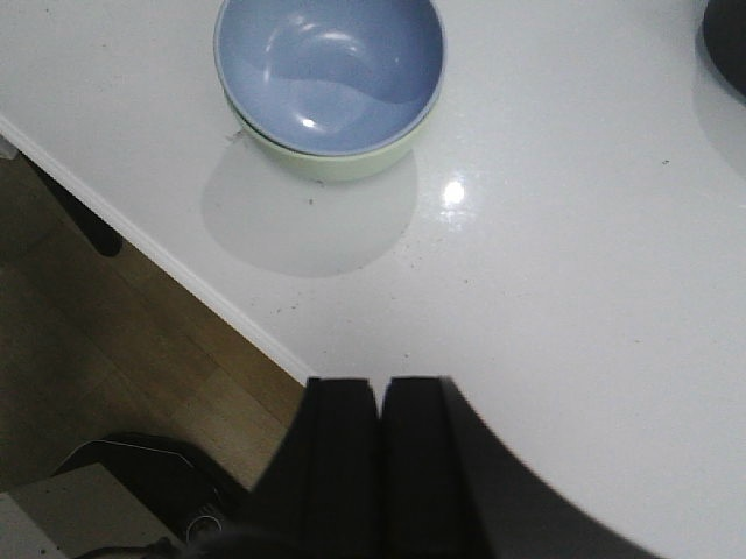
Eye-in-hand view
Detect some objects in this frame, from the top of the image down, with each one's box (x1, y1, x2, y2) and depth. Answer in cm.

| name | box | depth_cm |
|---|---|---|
| blue bowl | [214, 0, 445, 156] | 38.9 |
| black round object | [702, 0, 746, 95] | 41.9 |
| light green bowl | [228, 101, 432, 182] | 33.6 |

